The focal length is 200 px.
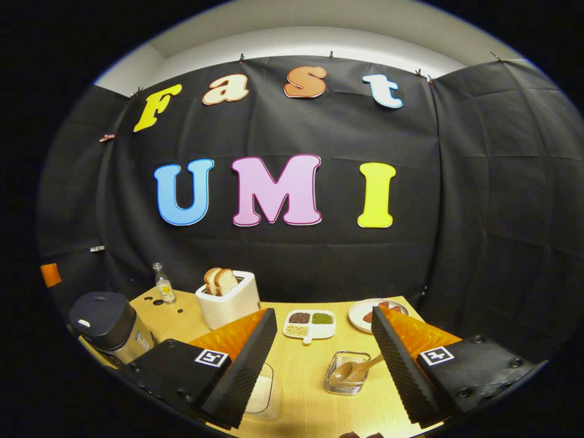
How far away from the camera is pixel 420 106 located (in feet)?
2.365

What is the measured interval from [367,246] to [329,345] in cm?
50.1

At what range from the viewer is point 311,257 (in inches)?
30.49

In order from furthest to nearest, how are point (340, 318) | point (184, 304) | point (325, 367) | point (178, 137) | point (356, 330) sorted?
point (178, 137) → point (184, 304) → point (340, 318) → point (356, 330) → point (325, 367)

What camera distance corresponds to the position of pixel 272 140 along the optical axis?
2.356 feet

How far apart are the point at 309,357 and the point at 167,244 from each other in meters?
0.795

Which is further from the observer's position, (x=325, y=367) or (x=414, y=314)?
(x=414, y=314)

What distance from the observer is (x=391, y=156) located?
745mm

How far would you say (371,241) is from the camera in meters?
0.777

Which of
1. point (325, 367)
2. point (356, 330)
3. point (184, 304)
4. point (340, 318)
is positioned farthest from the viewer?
point (184, 304)

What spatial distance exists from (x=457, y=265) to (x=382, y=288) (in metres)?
0.402

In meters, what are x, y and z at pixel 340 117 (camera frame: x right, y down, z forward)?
(0.192, -0.506, 0.716)

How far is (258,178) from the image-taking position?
0.737m

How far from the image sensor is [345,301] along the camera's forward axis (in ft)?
2.634

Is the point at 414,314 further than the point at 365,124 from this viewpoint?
No

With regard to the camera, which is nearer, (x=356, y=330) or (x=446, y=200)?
(x=356, y=330)

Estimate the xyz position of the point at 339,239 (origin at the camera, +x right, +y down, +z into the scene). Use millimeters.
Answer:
(191, 98, 770)

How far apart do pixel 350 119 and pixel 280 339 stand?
0.972 m

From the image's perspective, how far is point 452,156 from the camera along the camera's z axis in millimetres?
691

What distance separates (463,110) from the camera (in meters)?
0.555

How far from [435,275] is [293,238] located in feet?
2.498

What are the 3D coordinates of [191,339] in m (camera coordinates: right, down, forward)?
(-0.339, 0.413, 0.430)

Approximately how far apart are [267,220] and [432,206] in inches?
31.25
